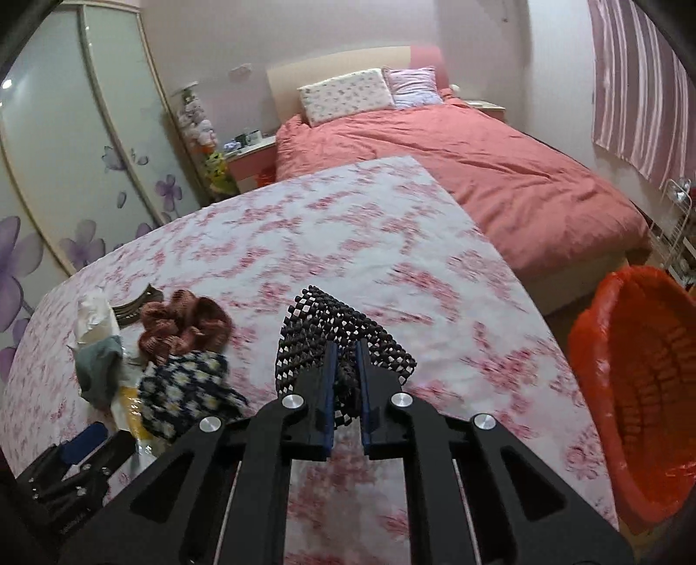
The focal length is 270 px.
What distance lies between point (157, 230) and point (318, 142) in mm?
1210

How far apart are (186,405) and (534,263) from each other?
71.2cm

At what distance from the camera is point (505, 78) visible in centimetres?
180.5

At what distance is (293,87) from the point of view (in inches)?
65.87

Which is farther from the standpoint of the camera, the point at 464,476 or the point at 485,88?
the point at 485,88

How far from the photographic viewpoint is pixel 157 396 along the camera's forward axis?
0.12 metres

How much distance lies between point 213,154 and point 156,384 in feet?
7.40

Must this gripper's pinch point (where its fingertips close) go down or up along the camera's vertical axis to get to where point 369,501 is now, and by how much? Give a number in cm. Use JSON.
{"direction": "down", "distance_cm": 8.5}

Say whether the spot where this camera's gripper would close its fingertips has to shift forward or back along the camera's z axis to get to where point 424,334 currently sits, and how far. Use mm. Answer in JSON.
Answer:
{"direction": "forward", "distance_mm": 53}

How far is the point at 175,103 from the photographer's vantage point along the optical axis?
4.876ft

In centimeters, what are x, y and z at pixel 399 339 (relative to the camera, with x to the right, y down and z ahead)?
(3.6, 4.0, 18.3)

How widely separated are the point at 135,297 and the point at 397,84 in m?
2.25

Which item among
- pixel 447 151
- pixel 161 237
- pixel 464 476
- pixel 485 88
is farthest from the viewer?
pixel 485 88

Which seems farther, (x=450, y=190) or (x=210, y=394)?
(x=450, y=190)

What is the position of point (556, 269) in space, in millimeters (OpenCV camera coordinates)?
(557, -37, 563)

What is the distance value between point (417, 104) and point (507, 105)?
52.20 inches

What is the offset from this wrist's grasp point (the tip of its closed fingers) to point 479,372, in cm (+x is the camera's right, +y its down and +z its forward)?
(8.4, 2.2, 2.4)

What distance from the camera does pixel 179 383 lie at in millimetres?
128

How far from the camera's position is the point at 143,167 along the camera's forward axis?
4.123 ft

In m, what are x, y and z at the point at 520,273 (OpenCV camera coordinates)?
(0.412, -0.024, 0.551)

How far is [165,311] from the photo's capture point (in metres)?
0.21

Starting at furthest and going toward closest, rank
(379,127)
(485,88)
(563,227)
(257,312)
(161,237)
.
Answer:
(485,88) → (379,127) → (563,227) → (161,237) → (257,312)

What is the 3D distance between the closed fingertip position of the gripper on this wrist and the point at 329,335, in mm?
17

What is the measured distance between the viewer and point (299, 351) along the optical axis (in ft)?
0.44

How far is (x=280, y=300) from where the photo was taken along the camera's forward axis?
0.753 feet

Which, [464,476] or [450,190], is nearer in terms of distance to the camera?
[464,476]

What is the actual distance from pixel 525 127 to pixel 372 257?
3.32m
